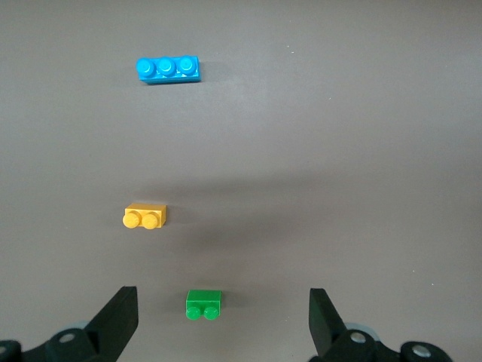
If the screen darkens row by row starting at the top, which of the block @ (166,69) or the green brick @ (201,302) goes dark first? The block
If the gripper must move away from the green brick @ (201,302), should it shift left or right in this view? Right
